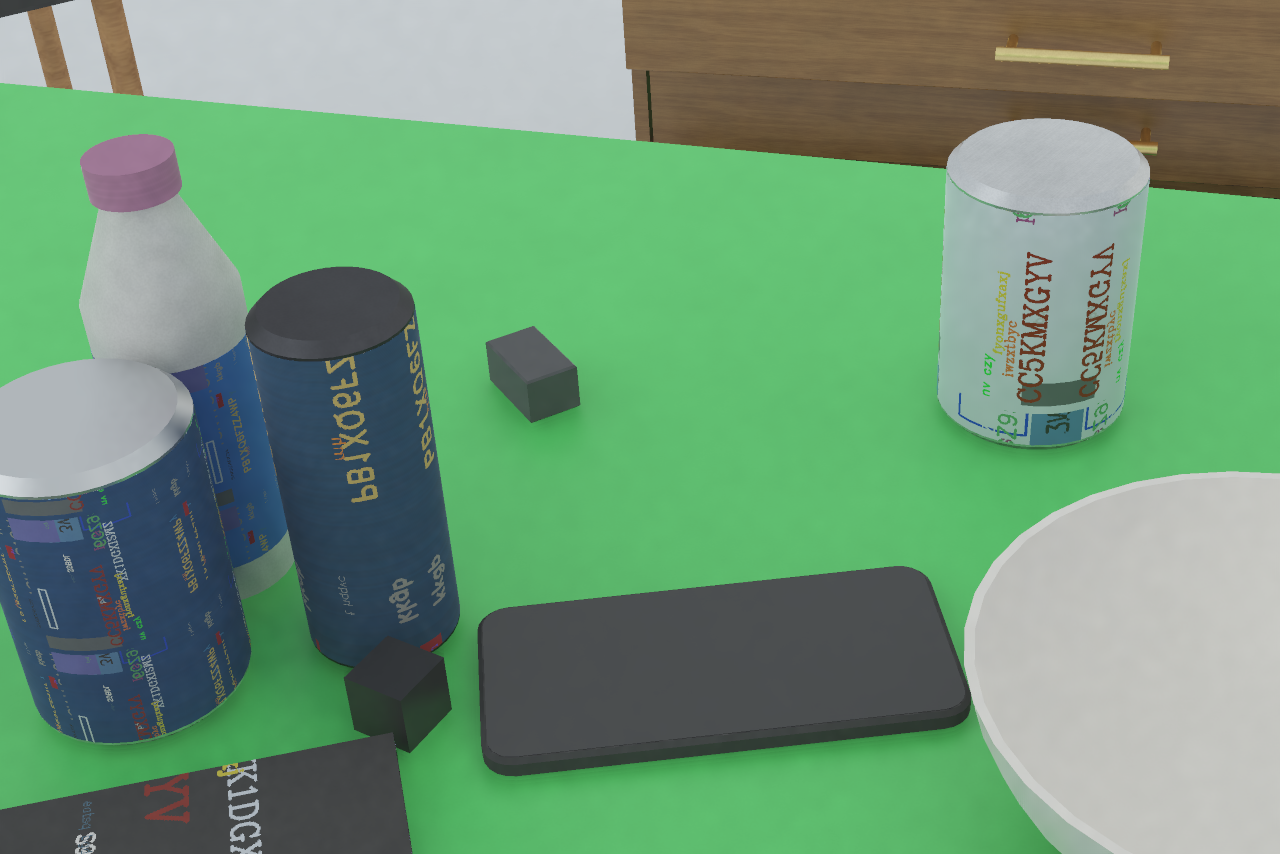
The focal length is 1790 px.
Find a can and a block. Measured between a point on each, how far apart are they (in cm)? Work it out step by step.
Can: pixel (115, 553), depth ≈ 54.7 cm
Block: pixel (398, 692), depth ≈ 57.3 cm
Offset across the image ≈ 9.5 cm
Depth offset = 57.3 - 54.7 = 2.6 cm
Straight-line distance = sqrt(offset across the image^2 + depth offset^2) = sqrt(9.5^2 + 2.6^2) = 9.8 cm
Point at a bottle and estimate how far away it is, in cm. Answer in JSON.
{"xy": [184, 333], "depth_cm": 58.9}
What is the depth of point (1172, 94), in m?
1.370
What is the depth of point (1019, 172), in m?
0.656
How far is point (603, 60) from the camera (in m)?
2.564
